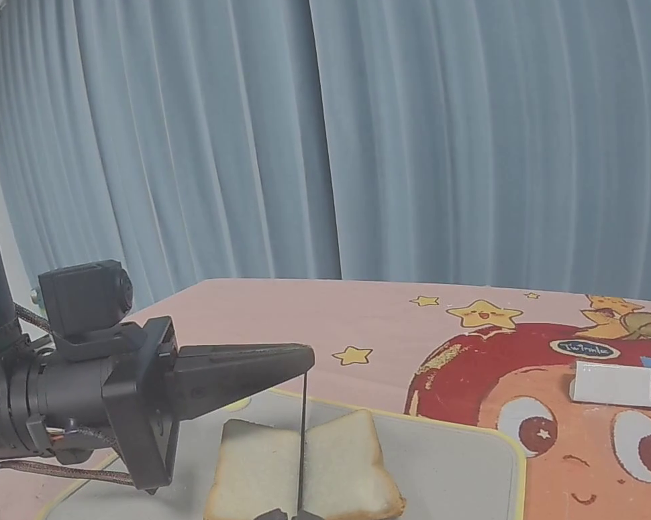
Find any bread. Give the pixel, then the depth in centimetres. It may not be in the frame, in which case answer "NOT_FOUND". <260, 478>, 15.7cm
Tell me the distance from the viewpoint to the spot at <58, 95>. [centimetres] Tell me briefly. From the lens, the spot at <58, 95> is about 160.8cm away.
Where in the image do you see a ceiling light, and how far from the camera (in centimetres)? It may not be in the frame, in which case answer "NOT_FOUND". NOT_FOUND
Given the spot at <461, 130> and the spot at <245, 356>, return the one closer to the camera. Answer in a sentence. In this photo, of the spot at <461, 130> and the spot at <245, 356>, the one closer to the camera is the spot at <245, 356>.
